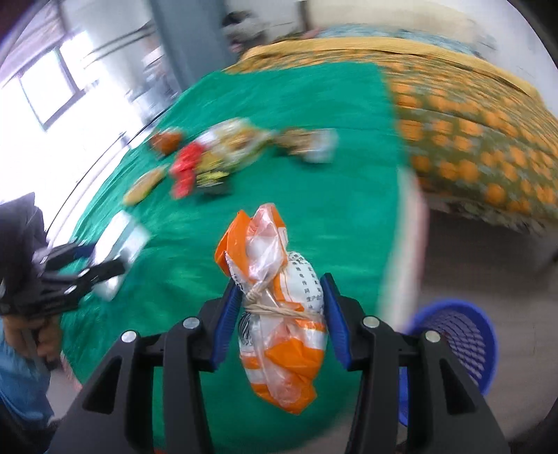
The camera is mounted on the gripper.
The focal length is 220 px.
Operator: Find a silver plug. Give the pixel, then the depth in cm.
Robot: I don't see the silver plug anywhere in the frame.
